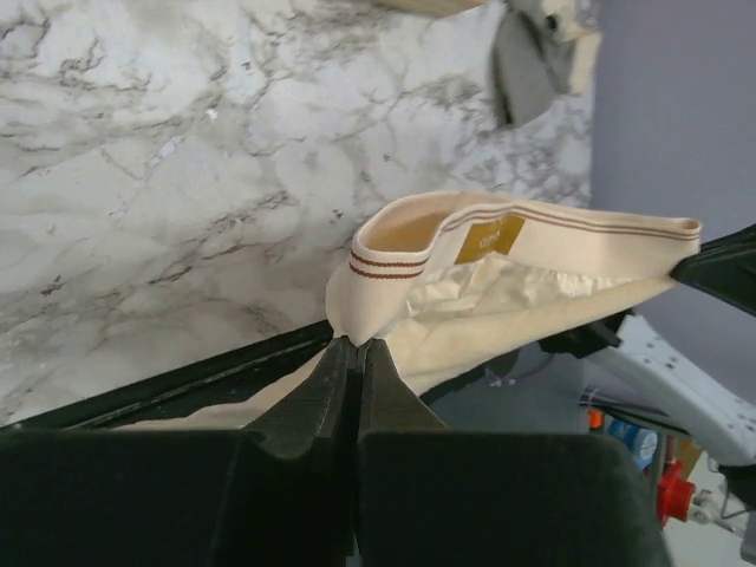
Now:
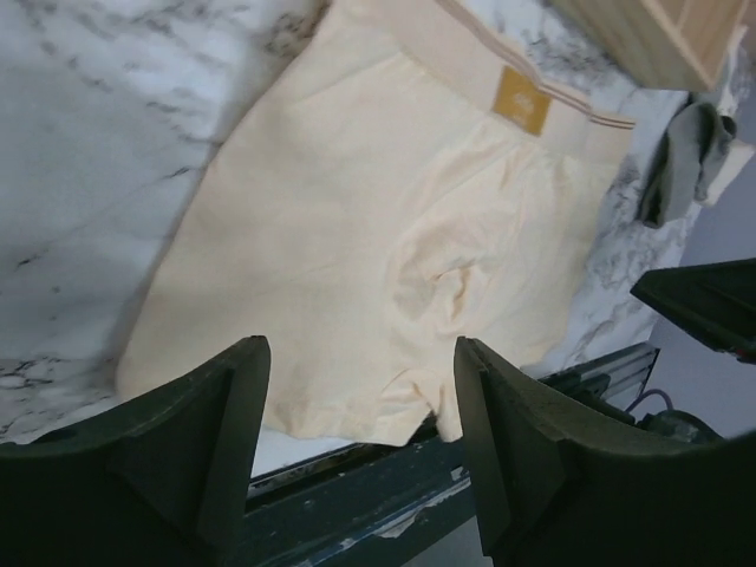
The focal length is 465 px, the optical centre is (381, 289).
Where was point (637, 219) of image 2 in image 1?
[501, 125]
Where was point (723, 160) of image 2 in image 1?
[569, 51]
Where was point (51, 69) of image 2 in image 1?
out of view
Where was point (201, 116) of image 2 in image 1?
[32, 135]
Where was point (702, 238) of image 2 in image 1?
[606, 126]
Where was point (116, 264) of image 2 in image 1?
[9, 233]
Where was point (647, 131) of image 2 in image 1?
[469, 49]
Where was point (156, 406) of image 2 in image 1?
on the gripper
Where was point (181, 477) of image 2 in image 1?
on the gripper
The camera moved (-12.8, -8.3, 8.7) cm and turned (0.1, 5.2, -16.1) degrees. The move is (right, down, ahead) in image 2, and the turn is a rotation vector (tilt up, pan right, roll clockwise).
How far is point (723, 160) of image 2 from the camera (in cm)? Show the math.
In image 1: (569, 51)
Lens distortion: small
Corrected for the turn = (569, 51) rotated by (-0.1, -5.2, 16.1) degrees = (577, 114)
Shift in x = 577 - 723 = -146 px
Pixels from centre = 577 - 381 = 196 px
Depth = (focal length · move right - pixels from centre · move ahead) / shift = (465 · (-12.8) - 196 · 8.7) / (-146) = (-5952 - 1705.2) / (-146) = -7657.2 / (-146) = 52.4 cm
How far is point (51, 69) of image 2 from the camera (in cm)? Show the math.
In image 1: out of view, so can't triangulate
Estimated depth ≈ 12.3 cm
